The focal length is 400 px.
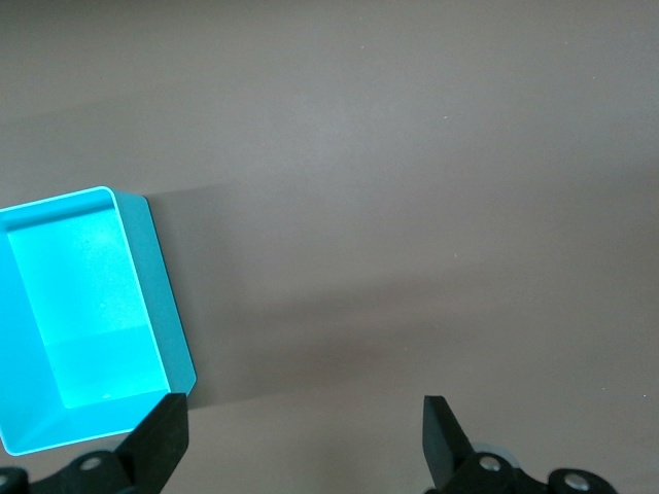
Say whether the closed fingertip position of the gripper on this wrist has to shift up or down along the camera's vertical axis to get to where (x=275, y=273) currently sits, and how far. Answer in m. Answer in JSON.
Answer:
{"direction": "up", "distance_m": 0.030}

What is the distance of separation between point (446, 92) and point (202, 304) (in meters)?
0.474

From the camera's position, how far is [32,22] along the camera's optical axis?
559 millimetres

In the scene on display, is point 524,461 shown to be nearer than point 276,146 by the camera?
No

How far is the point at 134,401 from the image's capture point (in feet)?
2.039

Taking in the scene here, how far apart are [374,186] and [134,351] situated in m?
0.454

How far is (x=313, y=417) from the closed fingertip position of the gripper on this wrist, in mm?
509

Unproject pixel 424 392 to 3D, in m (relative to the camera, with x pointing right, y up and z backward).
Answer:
(0.144, -0.220, -0.621)

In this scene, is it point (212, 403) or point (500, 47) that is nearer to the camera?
point (500, 47)

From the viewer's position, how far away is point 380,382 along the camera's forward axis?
620 millimetres

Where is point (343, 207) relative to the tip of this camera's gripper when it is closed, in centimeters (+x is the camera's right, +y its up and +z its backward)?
(2.6, 12.7, -42.0)

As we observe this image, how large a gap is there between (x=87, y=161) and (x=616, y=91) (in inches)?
30.10

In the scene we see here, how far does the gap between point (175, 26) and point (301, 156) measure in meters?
0.252

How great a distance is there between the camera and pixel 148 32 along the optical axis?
557 millimetres

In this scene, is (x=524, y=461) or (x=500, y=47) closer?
(x=500, y=47)

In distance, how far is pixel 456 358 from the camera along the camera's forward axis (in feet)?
2.007

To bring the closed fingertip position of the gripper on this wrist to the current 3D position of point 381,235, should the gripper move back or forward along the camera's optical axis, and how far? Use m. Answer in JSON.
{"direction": "forward", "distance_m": 0.424}

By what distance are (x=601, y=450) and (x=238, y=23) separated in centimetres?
84.8

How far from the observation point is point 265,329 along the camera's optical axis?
0.613 m

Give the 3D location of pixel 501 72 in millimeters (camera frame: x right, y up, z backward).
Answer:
(236, 250, -552)

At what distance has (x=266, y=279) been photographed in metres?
0.602

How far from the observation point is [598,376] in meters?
0.610

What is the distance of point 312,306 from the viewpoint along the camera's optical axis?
1.989 ft

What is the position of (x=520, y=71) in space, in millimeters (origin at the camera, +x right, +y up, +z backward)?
(262, 251, -552)

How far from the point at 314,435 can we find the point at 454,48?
0.615 metres
